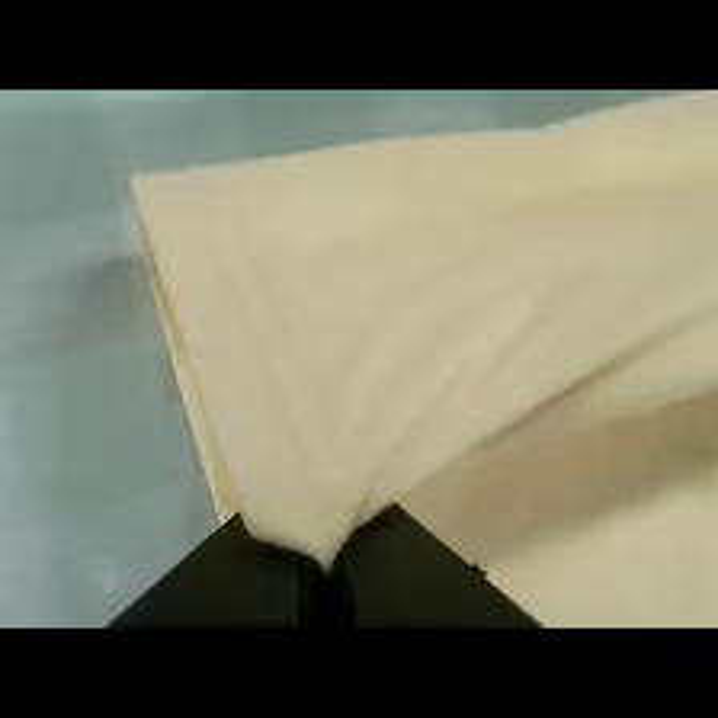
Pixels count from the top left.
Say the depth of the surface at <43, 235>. 20.5 centimeters
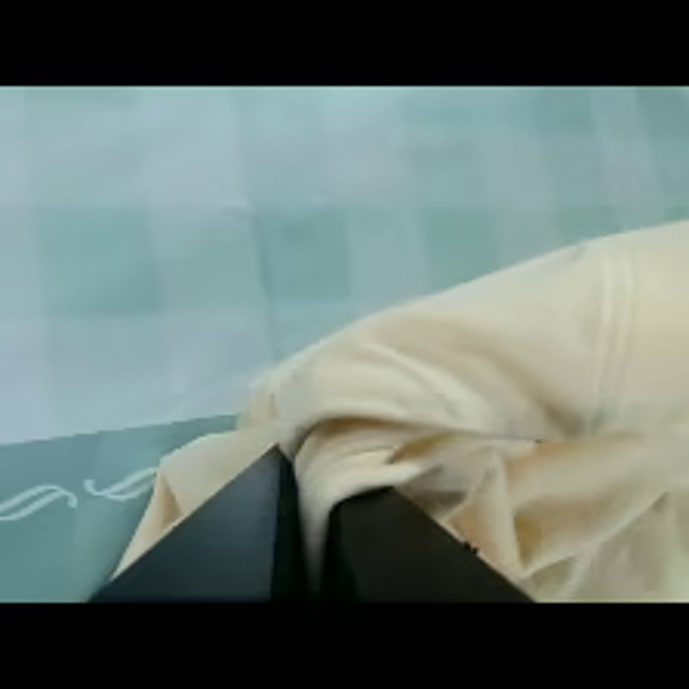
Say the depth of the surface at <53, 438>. 23.7 centimeters
